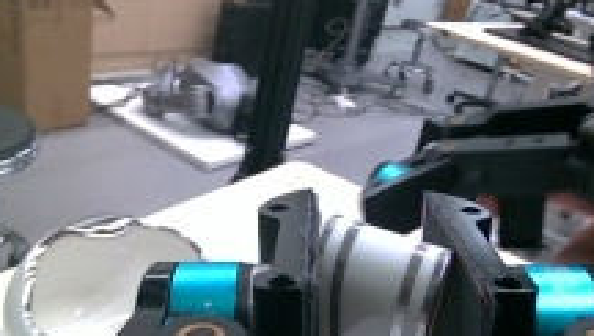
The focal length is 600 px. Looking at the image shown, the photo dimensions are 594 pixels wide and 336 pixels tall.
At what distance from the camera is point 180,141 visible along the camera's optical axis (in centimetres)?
239.2

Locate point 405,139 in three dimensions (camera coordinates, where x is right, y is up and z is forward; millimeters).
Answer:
(572, 147, 3154)

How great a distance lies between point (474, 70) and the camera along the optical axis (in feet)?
16.701

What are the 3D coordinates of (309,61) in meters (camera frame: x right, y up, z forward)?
(0.080, 0.655, 3.798)

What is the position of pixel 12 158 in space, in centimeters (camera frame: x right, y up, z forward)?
(-53.6, 1.6, 114.1)

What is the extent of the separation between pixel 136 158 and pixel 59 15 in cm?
56.8

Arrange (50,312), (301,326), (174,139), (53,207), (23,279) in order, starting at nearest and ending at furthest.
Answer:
(301,326) < (23,279) < (50,312) < (53,207) < (174,139)

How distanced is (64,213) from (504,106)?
1767mm

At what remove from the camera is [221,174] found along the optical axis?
228.3 centimetres

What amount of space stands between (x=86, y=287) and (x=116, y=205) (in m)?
1.594

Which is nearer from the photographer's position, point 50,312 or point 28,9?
point 50,312

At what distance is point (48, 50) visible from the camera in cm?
221.2

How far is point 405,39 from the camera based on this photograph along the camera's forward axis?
496.6cm

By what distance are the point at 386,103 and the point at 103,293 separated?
3.418 meters

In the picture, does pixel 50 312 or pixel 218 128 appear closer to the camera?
pixel 50 312

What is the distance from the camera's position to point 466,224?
0.095 metres

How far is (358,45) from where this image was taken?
398.9cm

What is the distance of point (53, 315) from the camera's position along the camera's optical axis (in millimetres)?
367

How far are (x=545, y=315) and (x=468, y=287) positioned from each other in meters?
0.010

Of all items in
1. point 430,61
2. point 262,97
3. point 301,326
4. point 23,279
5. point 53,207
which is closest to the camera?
point 301,326

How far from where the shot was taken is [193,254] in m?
0.402

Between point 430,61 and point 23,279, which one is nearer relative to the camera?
point 23,279

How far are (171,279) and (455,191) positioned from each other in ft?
0.501
